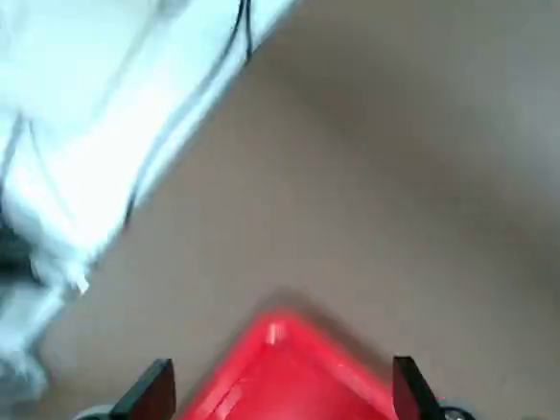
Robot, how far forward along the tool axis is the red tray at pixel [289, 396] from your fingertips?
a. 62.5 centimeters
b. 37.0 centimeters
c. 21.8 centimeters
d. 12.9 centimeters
c
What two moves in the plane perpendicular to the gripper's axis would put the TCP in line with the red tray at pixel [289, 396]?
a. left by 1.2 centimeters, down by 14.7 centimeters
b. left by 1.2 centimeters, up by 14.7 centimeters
a
